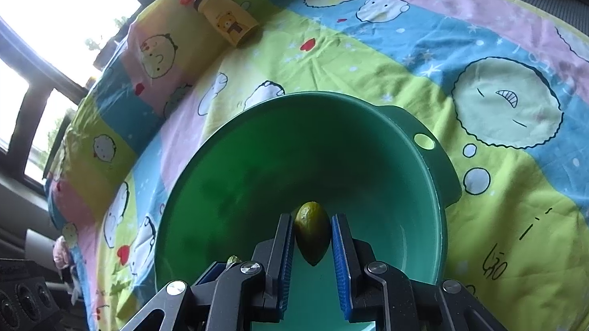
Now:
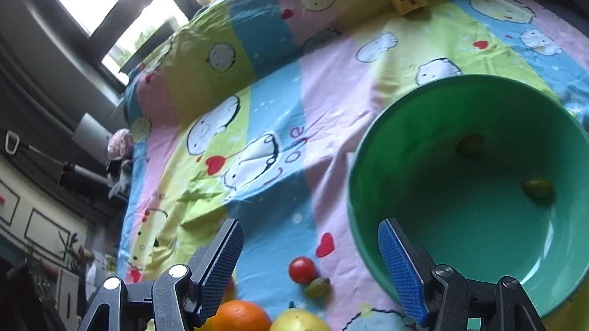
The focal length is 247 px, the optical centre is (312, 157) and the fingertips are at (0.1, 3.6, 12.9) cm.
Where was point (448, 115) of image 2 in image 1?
[249, 158]
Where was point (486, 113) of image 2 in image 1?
[287, 140]
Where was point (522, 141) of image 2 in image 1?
[343, 153]
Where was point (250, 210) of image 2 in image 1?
[147, 292]
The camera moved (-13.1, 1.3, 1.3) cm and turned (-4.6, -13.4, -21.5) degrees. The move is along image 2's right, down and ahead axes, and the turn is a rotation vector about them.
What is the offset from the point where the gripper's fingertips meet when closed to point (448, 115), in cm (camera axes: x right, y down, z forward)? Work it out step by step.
Same point in image 1: (249, 158)
Lens distortion: too large to triangulate
Depth by eye ≈ 21.0 cm
Right of the camera ≈ 13.2 cm
Down from the camera ≈ -4.1 cm
Offset = (right, down, depth) - fingertips = (13.2, -4.1, 21.0) - (0.1, 3.6, 12.9) = (13.1, -7.7, 8.1) cm
Would the fingertips close on that exact spot? no
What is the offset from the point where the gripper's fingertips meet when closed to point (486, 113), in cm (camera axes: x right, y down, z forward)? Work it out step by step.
Same point in image 1: (287, 140)
Lens distortion: too large to triangulate
Depth by eye ≈ 19.0 cm
Right of the camera ≈ 16.7 cm
Down from the camera ≈ -4.2 cm
Offset = (right, down, depth) - fingertips = (16.7, -4.2, 19.0) - (0.1, 3.6, 12.9) = (16.6, -7.8, 6.1) cm
Would the fingertips close on that exact spot? no
